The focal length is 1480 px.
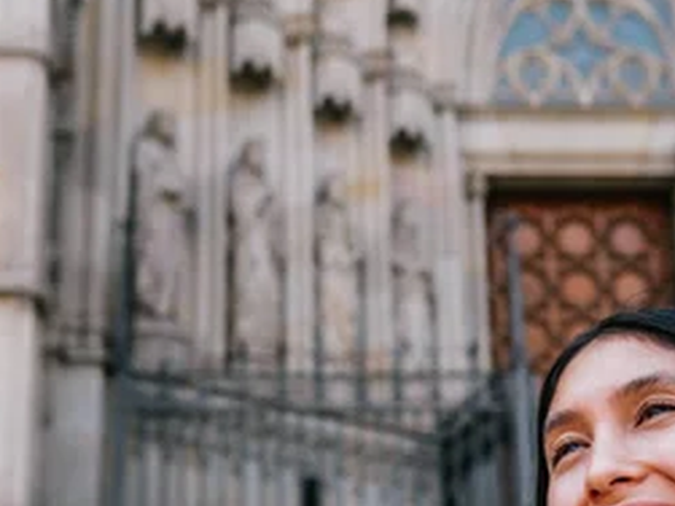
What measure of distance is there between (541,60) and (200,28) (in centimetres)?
297

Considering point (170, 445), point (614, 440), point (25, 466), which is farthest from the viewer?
point (170, 445)

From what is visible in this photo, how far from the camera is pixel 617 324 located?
1.74 metres

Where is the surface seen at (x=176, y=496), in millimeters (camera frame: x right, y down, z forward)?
(-908, 1369, 8294)

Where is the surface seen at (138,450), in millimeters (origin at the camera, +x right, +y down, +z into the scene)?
(-1056, 1049, 7826)

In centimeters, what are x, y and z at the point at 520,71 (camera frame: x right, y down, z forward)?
(137, -136, 1110)

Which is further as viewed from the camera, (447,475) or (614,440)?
(447,475)

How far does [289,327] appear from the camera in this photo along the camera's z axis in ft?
29.8

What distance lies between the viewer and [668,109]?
10.7 metres

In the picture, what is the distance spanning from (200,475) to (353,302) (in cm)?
182

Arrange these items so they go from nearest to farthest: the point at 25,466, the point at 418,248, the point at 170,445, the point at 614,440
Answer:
the point at 614,440 → the point at 25,466 → the point at 170,445 → the point at 418,248

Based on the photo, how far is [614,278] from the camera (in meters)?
10.8

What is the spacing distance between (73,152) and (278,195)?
147 cm

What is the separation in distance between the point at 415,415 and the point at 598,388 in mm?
7437

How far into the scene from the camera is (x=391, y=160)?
400 inches

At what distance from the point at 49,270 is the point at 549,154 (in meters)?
4.14

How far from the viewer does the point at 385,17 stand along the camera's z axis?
33.6 ft

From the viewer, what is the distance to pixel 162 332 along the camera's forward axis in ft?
27.8

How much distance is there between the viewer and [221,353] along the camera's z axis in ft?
29.0

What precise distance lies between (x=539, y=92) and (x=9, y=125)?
490cm

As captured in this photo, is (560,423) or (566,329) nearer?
(560,423)

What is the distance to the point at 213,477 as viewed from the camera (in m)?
8.57

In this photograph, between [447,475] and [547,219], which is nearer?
[447,475]
